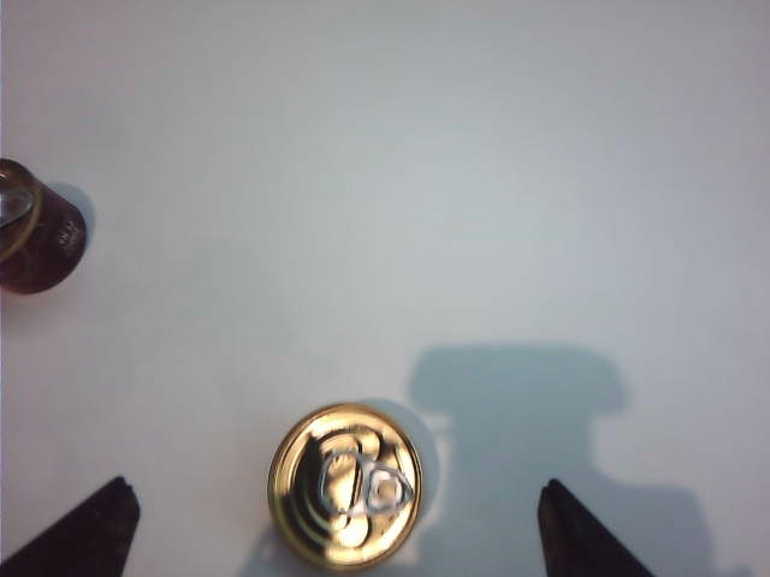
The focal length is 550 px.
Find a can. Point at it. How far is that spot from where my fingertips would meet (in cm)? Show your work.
Where the fingertips would meet: pixel (340, 499), depth ≈ 9.6 cm
Can: pixel (345, 474), depth ≈ 18.9 cm
Ahead = object depth - fingertip depth = 18.9 - 9.6 = 9.3 cm
Right of the fingertips ≈ -0.7 cm
Down from the fingertips ≈ 2.7 cm
Straight-line distance = √(ahead² + right² + down²) = √(9.3² + (-0.7)² + 2.7²) = 9.7 cm
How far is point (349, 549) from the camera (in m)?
0.180
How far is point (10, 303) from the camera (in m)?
0.267
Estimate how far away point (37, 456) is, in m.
0.241
